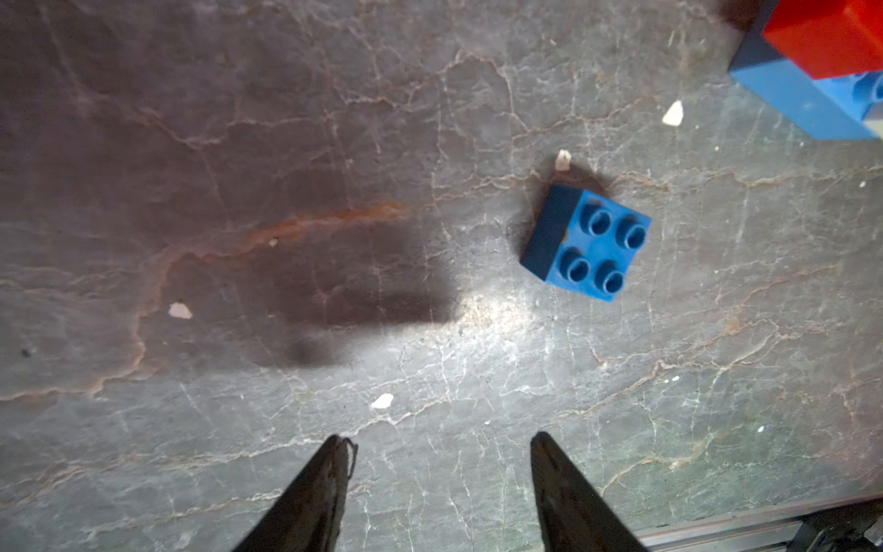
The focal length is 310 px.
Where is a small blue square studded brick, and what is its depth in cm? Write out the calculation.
Position in the image: (590, 244)
Edges: (536, 223), (631, 263)
Size in the image = sqrt((631 - 536)^2 + (263 - 223)^2) = 103 px
Actual size ≈ 3.6 cm
Depth = focal length * actual size / size in the image = 310 * 3.6 / 103 = 10.8 cm
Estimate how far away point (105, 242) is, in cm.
9.3
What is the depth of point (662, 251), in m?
0.140
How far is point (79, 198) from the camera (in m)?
0.088
